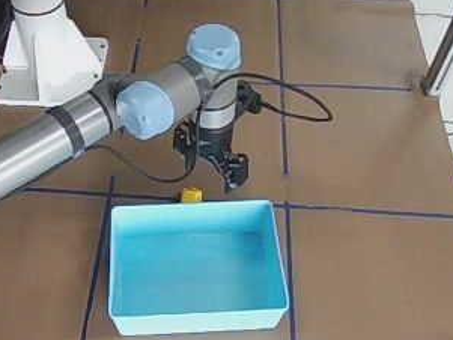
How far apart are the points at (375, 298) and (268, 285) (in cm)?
21.4
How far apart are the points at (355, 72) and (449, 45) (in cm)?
23.9
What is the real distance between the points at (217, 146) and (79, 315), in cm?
43.5
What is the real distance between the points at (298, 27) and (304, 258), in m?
0.783
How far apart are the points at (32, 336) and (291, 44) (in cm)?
105.3
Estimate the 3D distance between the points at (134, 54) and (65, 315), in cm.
78.2
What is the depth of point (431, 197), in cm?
125.4
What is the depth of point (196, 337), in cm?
105.9
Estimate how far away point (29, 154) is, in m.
0.799
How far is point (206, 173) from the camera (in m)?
1.293
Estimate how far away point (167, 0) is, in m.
1.687
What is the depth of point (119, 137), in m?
1.355
